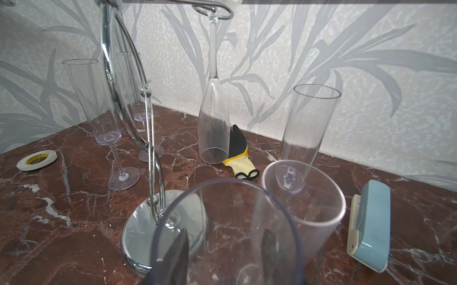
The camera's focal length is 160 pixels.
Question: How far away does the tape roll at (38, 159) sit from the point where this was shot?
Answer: Depth: 42.6 centimetres.

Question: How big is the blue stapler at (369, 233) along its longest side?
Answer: I'd put the blue stapler at (369, 233) at 15.0 centimetres.

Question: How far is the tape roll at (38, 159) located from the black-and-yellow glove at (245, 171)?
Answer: Roughly 54.6 centimetres.

